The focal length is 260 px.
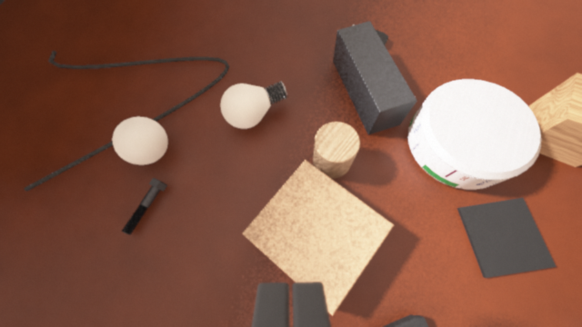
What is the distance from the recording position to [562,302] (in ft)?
0.58

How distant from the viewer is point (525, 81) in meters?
0.24

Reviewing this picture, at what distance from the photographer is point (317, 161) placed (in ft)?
0.65

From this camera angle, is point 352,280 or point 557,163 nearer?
point 352,280

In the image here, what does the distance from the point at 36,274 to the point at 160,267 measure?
0.10 m

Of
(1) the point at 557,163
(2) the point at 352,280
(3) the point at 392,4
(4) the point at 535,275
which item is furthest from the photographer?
(3) the point at 392,4

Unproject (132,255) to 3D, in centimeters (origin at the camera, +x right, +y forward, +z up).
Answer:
(-12.5, 20.3, -7.3)

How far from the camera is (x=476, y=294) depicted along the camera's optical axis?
0.18 m

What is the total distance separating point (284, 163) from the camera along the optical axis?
0.22m

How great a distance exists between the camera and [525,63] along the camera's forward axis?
0.816 feet

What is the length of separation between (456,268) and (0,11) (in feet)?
1.81

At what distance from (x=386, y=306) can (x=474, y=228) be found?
0.293ft

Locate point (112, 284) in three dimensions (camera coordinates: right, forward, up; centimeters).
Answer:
(-13.6, 19.6, -9.2)

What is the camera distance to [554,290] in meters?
0.18

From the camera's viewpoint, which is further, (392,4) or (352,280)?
(392,4)

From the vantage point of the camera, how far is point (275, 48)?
0.884 feet

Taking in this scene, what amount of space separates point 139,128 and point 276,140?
0.360 ft
